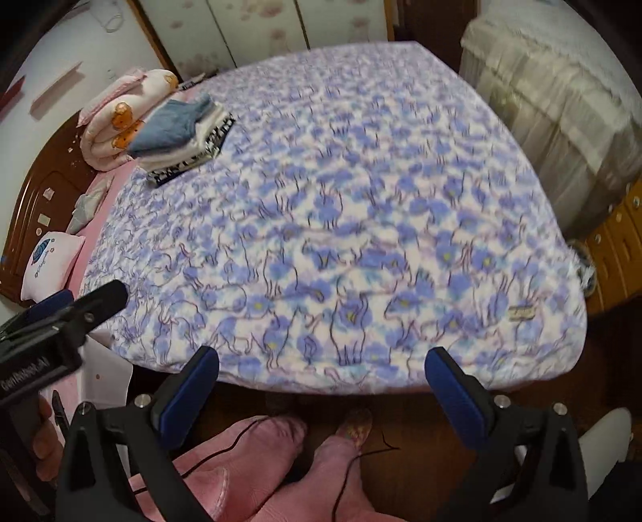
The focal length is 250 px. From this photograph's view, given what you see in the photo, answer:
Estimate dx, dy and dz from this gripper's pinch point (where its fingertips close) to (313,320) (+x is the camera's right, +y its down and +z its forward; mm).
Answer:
(-14, 36, 273)

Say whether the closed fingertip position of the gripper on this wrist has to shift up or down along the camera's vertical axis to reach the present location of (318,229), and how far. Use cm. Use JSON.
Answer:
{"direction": "up", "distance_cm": 12.6}

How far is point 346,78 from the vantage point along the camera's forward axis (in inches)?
29.69

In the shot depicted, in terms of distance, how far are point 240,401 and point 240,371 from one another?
2.458ft

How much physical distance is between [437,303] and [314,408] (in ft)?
2.215

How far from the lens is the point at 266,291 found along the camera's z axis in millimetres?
439

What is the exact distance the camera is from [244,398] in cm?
98.6

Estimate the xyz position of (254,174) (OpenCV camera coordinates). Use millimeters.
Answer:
(-171, -261, 578)

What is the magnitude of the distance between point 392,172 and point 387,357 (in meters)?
0.385

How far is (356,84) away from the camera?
71.5 centimetres

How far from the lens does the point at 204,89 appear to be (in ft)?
3.642

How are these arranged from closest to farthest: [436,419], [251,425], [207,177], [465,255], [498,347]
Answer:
[498,347] < [465,255] < [251,425] < [207,177] < [436,419]

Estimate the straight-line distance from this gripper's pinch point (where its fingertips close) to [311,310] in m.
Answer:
0.282

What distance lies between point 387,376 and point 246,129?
0.813 meters

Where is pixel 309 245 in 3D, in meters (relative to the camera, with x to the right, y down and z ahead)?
(-0.023, -0.056, 0.459)

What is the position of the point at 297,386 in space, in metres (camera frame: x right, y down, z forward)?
(-0.040, 0.182, 0.376)

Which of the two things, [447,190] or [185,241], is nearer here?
[447,190]

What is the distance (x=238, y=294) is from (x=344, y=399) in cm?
61.3

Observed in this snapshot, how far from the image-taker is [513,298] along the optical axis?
340mm

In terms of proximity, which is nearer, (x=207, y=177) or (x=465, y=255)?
(x=465, y=255)

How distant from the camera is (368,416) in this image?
0.749 meters

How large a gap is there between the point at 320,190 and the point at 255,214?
15.2 cm

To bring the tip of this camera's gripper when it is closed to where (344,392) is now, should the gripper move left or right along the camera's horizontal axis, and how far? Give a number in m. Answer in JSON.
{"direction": "right", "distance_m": 0.035}

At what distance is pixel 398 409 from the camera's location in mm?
789

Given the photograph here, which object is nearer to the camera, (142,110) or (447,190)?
(447,190)

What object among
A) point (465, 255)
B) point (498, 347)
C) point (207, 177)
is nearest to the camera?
point (498, 347)

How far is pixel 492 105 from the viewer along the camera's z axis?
3.058 ft
